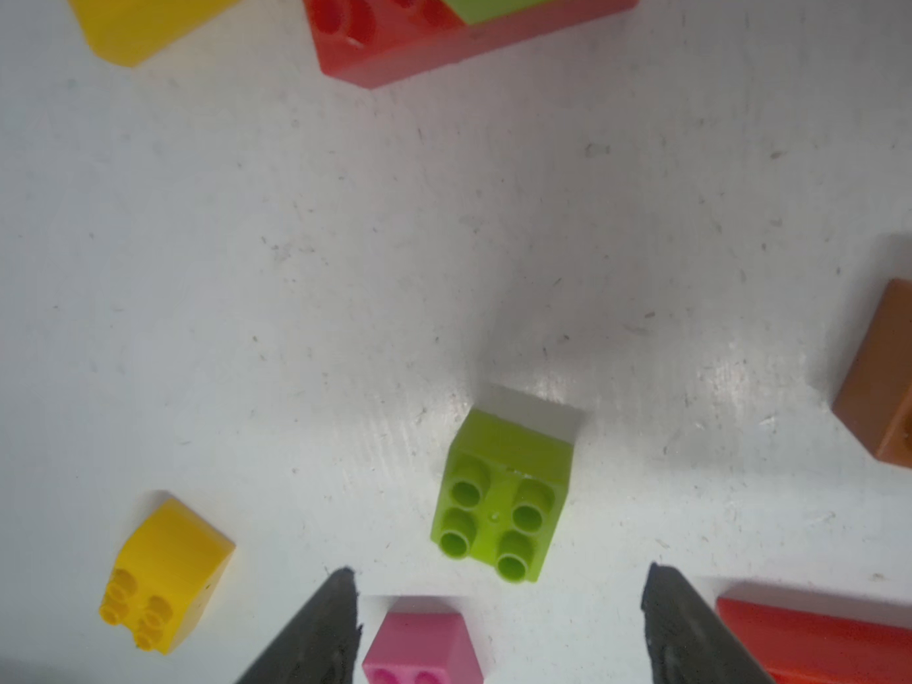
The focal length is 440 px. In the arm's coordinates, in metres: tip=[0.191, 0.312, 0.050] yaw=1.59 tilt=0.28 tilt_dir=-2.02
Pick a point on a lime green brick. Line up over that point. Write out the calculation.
Lime green brick: pixel (507, 474)
Where the gripper would land: (507, 515)
Offset right in the picture ≈ -0.001 m
Offset up in the picture ≈ 0.009 m
Picture right, in the arm's axes = (cos(yaw), sin(yaw)) = (cos(1.59), sin(1.59)) = (-0.019, 1.000)
Picture up, in the arm's axes = (-sin(yaw), cos(yaw)) = (-1.000, -0.019)
Move = offset right · picture right + offset up · picture up = -0.001 · (-0.019, 1.000) + 0.009 · (-1.000, -0.019) = (-0.009, -0.001) m
Goal = tip + move = (0.191, 0.312) + (-0.009, -0.001) = (0.182, 0.311) m
Distance to move = √((-0.009)² + (-0.001)²) = 0.009 m
Already lined up (within 0.02 m)? 0.009 < 0.02, so yes
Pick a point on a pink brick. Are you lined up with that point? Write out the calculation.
Pink brick: pixel (423, 672)
Where the gripper would land: (507, 515)
Offset right in the picture ≈ -0.026 m
Offset up in the picture ≈ -0.070 m
Picture right, in the arm's axes = (cos(yaw), sin(yaw)) = (cos(1.59), sin(1.59)) = (-0.019, 1.000)
Picture up, in the arm's axes = (-sin(yaw), cos(yaw)) = (-1.000, -0.019)
Move = offset right · picture right + offset up · picture up = -0.026 · (-0.019, 1.000) + (-0.070) · (-1.000, -0.019) = (0.070, -0.025) m
Goal = tip + move = (0.191, 0.312) + (0.070, -0.025) = (0.261, 0.287) m
Distance to move = √(0.070² + (-0.025)²) = 0.074 m
Lined up (within 0.02 m)? 0.074 ≥ 0.02, so no
